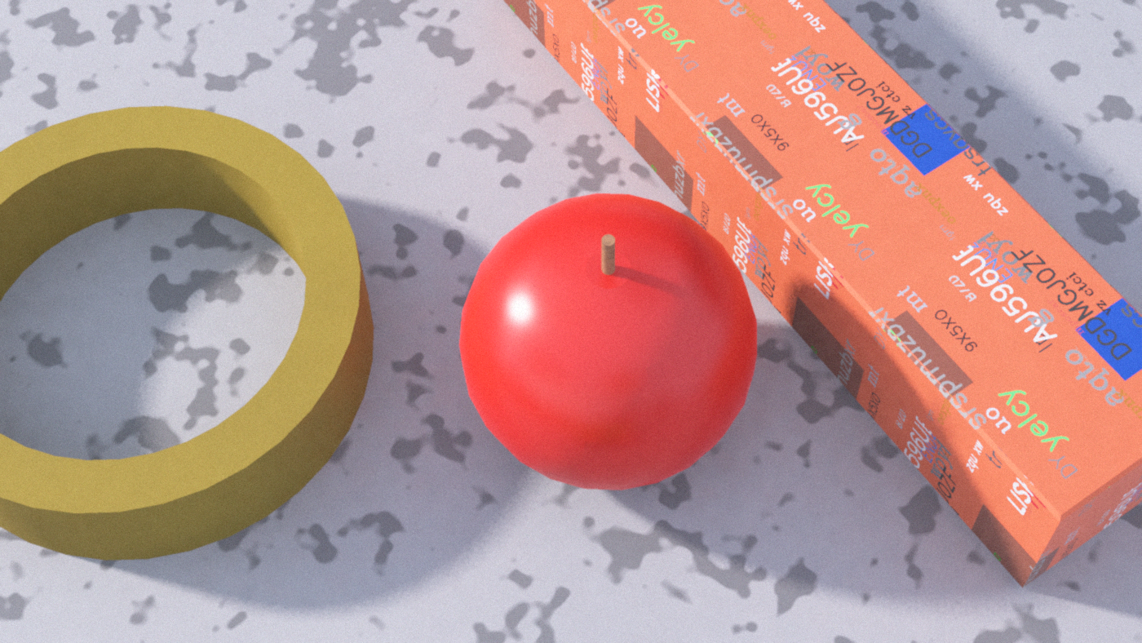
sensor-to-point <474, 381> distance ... 34 cm
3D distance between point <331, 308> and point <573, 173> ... 7 cm
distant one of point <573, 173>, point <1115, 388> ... point <573, 173>
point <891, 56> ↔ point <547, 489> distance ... 14 cm
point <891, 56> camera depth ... 42 cm
